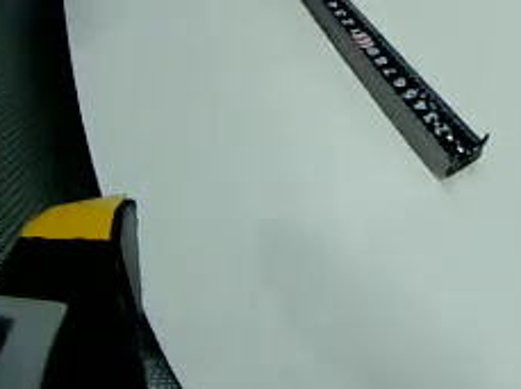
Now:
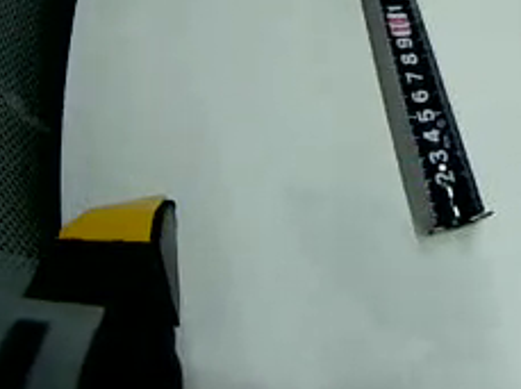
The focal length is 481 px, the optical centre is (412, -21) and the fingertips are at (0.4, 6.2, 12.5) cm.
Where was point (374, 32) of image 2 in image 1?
[347, 55]
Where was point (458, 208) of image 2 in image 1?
[460, 146]
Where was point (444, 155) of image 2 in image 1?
[434, 115]
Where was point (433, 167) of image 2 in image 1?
[430, 125]
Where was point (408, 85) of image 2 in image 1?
[388, 77]
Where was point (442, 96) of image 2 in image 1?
[416, 78]
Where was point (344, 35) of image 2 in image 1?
[319, 73]
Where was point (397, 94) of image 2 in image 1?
[383, 86]
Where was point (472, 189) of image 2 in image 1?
[465, 130]
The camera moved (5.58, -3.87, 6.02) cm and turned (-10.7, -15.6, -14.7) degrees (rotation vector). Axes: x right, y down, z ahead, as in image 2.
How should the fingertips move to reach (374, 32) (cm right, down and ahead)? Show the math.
In image 1: (347, 55)
Lens distortion: small
Corrected for the turn = (347, 55) rotated by (10.7, 15.6, 14.7) degrees = (472, -37)
Shift in x = 472 - 374 = 98 px
Pixels from centre = 472 - 412 = 60 px
Depth = (focal length · move right - pixels from centre · move ahead) / shift = (481 · 5.58 - 60 · 6.02) / 98 = (2683.98 - 361.2) / 98 = 2322.78 / 98 = 23.7 cm
Right of the camera = (x - centre x) · depth / focal length = (374 - 412) · 23.7 / 481 = -1.9 cm
Down from the camera = (y - centre y) · depth / focal length = (32 - (-21)) · 23.7 / 481 = 2.6 cm
Offset = (right, down, depth) - fingertips = (-1.9, 2.6, 23.7) - (0.4, 6.2, 12.5) = (-2.3, -3.6, 11.2) cm
If I closed now, would that point be between the fingertips? no
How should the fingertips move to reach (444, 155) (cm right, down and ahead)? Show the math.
In image 1: (434, 115)
Lens distortion: small
Corrected for the turn = (434, 115) rotated by (10.7, 15.6, 14.7) degrees = (541, 44)
Shift in y = 44 - 155 = -111 px
Pixels from centre = 44 - (-21) = 65 px
Depth = (focal length · move down - pixels from centre · move ahead) / shift = (481 · (-3.87) - 65 · 6.02) / (-111) = (-1861.47 - 391.3) / (-111) = -2252.77 / (-111) = 20.3 cm
Right of the camera ≈ 1.4 cm
Down from the camera ≈ 7.8 cm
Offset = (right, down, depth) - fingertips = (1.4, 7.8, 20.3) - (0.4, 6.2, 12.5) = (1.0, 1.6, 7.8) cm
If I closed now, would that point be between the fingertips? no
